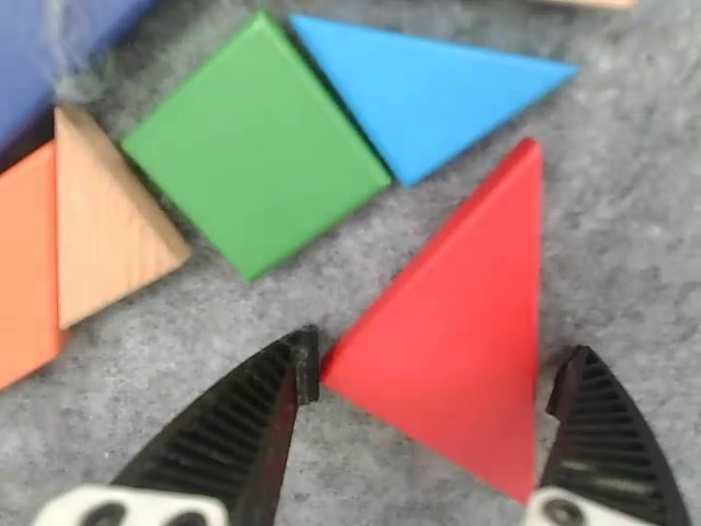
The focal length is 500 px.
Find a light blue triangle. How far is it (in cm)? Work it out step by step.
Position in the image: (424, 98)
Opposite edges: (407, 185), (434, 40)
Size in pixels = √((434 - 407)² + (185 - 40)²) = 147 px
Actual size ≈ 2.6 cm
Depth = focal length · actual size / size in pixels = 500 · 2.6 / 147 = 8.8 cm
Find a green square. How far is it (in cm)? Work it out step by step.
Position in the image: (252, 147)
Opposite edges: (190, 76), (331, 226)
Size in pixels = √((331 - 190)² + (226 - 76)²) = 206 px
Actual size ≈ 3.7 cm
Depth = focal length · actual size / size in pixels = 500 · 3.7 / 206 = 9.0 cm
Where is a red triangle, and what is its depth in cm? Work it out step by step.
Position in the image: (439, 358)
Opposite edges: (363, 315), (537, 320)
Size in pixels = √((537 - 363)² + (320 - 315)²) = 174 px
Actual size ≈ 4.0 cm
Depth = focal length · actual size / size in pixels = 500 · 4.0 / 174 = 11.5 cm
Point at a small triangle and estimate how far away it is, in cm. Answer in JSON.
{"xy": [121, 243], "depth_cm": 10.0}
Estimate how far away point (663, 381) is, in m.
0.14
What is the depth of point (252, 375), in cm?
10.4
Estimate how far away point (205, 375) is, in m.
0.13
